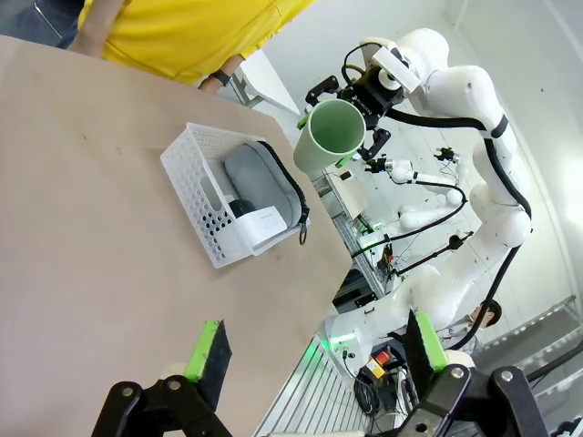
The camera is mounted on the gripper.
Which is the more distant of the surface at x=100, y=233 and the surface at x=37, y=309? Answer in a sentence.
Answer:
Between the surface at x=100, y=233 and the surface at x=37, y=309, the object deeper in the scene is the surface at x=100, y=233.
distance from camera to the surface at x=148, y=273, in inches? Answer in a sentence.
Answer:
The estimated depth of the surface at x=148, y=273 from the camera is 14.0 in.
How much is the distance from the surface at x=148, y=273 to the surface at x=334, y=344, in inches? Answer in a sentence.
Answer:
As the crow flies, the surface at x=148, y=273 to the surface at x=334, y=344 is 29.0 in.
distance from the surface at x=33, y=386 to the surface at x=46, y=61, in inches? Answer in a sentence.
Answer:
A string stretched from the surface at x=33, y=386 to the surface at x=46, y=61 would measure 15.6 in.
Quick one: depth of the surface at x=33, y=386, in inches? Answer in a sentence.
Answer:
The camera is separated from the surface at x=33, y=386 by 7.1 in.
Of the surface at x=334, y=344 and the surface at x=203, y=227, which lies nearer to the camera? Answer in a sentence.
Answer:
Of the two, the surface at x=334, y=344 and the surface at x=203, y=227, the one nearest the camera is the surface at x=203, y=227.
